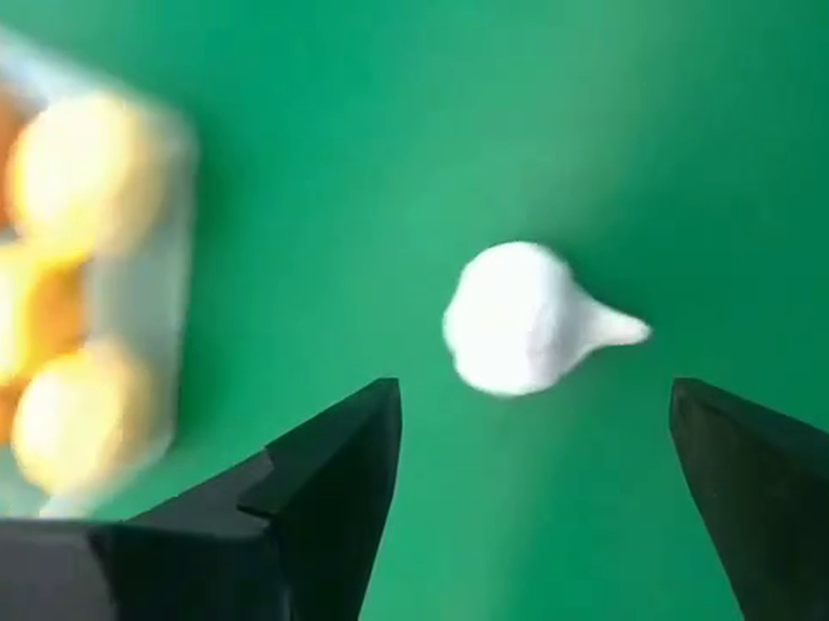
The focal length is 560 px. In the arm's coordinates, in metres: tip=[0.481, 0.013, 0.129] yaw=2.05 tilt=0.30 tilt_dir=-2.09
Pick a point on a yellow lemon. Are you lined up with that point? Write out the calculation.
Yellow lemon: pixel (16, 321)
Spot straight below the gripper: (560, 345)
Error right in the picture ≈ -0.231 m
Error up in the picture ≈ 0.006 m
Picture right, in the arm's axes = (cos(yaw), sin(yaw)) = (cos(2.05), sin(2.05)) = (-0.461, 0.887)
Picture up, in the arm's axes = (-sin(yaw), cos(yaw)) = (-0.887, -0.461)
Move = error right × picture right + error up × picture up = -0.231 × (-0.461, 0.887) + 0.006 × (-0.887, -0.461) = (0.101, -0.208) m
Target = tip + move = (0.481, 0.013) + (0.101, -0.208) = (0.582, -0.195) m
Distance to move = √(0.101² + (-0.208)²) = 0.231 m
Lined up (within 0.02 m)? 0.231 ≥ 0.02, so no
